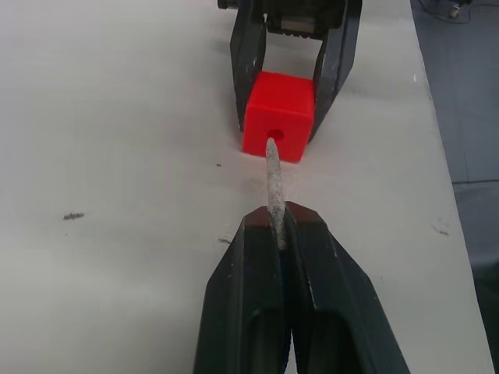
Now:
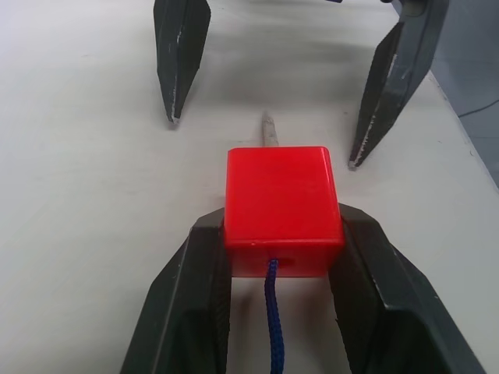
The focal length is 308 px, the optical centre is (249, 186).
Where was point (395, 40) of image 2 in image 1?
moved
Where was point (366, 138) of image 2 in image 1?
moved
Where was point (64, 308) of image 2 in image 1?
[137, 156]
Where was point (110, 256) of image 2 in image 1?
[169, 137]
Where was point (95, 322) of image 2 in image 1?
[153, 167]
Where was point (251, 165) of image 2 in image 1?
[268, 90]
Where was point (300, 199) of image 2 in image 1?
[291, 110]
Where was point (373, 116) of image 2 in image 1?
moved
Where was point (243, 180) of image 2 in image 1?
[261, 95]
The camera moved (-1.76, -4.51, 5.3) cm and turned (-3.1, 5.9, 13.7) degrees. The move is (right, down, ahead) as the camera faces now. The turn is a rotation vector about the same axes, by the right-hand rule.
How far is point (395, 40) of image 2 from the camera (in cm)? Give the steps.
Match in image 1: it moved, so can't triangulate
Estimated depth ~ 10.6 cm
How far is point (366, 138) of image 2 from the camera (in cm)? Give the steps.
Match in image 1: it moved, so can't triangulate
Estimated depth ~ 11.3 cm
